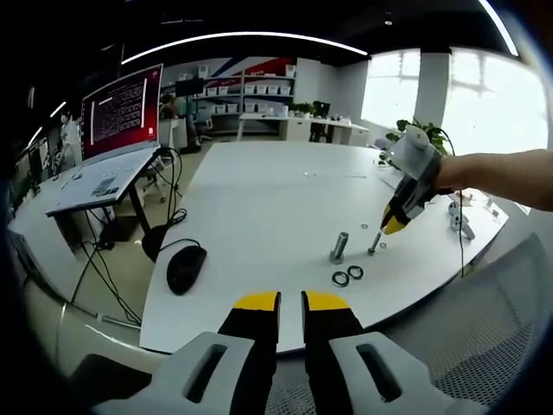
Question: For this photo, is pixel (368, 150) or pixel (204, 323) closer to the camera?
Answer: pixel (204, 323)

Question: Can you see whether pixel (219, 111) or pixel (333, 208) is farther from the camera?
Answer: pixel (219, 111)

Question: Need to know if pixel (193, 211) is further from the camera than pixel (282, 137). Answer yes or no.
Answer: no

Question: Is pixel (167, 188) at less than 100 centimetres from the camera? Answer yes or no.
Answer: no

